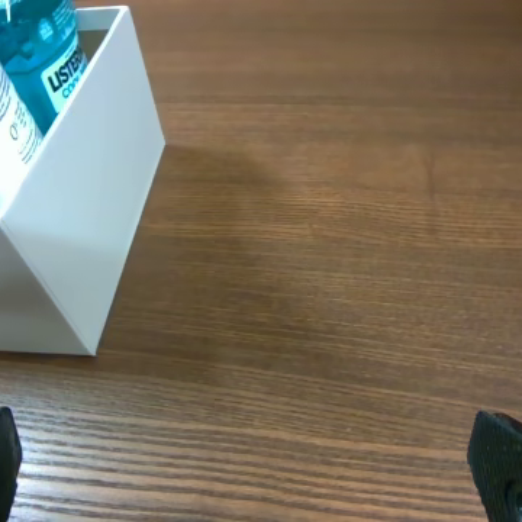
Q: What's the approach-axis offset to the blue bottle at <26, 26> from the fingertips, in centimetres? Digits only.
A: 18.4
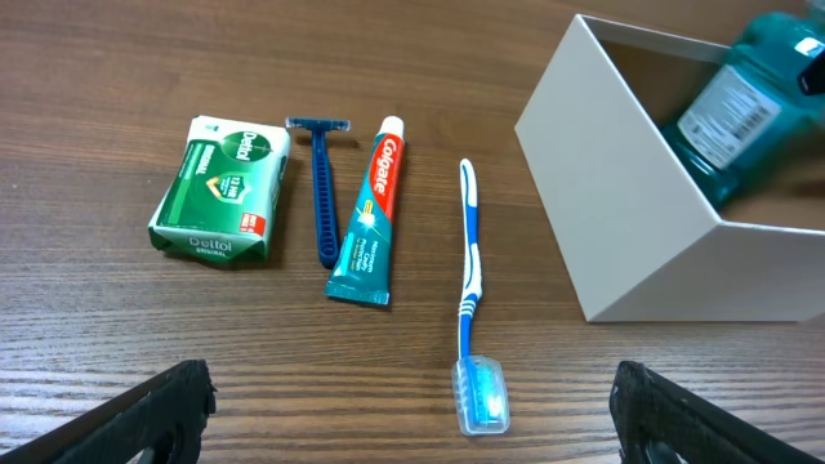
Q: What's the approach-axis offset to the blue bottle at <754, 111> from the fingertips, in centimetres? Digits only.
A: 23.0
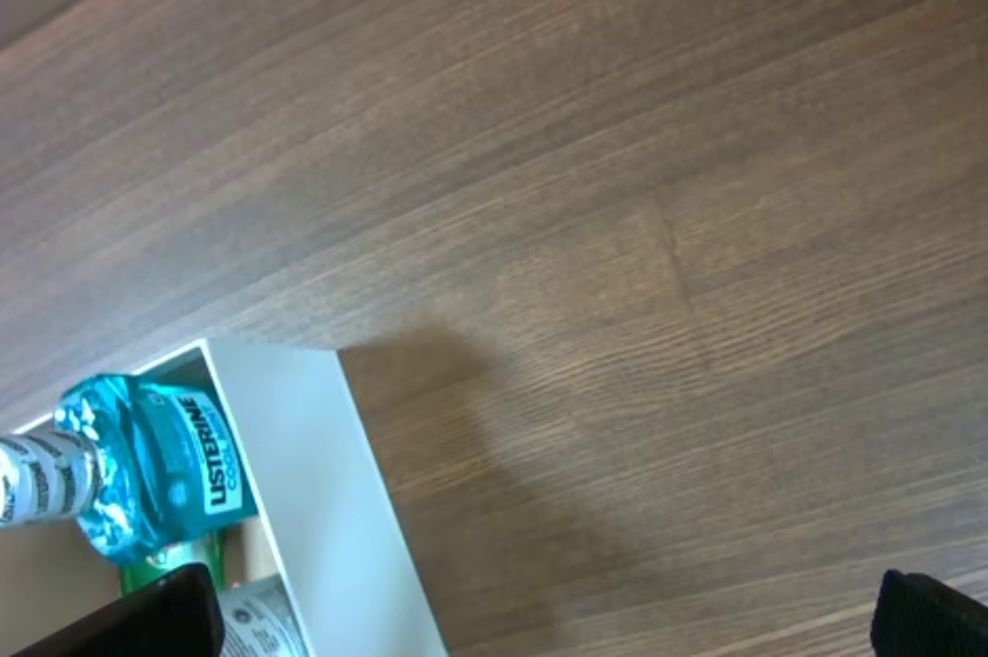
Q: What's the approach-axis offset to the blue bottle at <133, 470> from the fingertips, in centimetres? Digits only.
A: 14.4
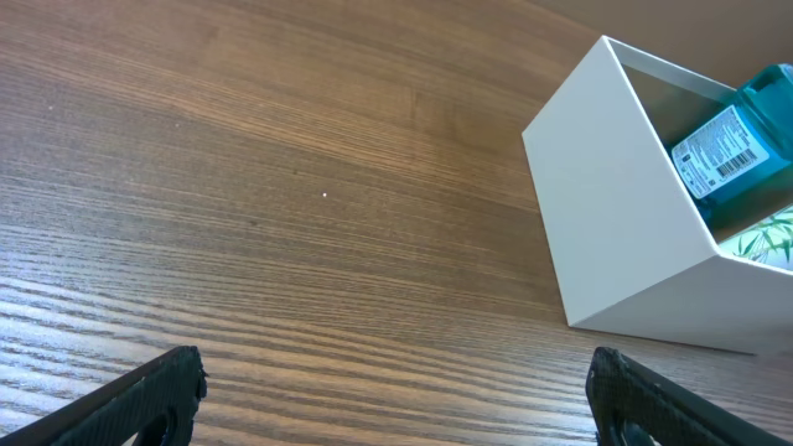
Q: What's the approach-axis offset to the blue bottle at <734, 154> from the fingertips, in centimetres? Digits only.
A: 22.9
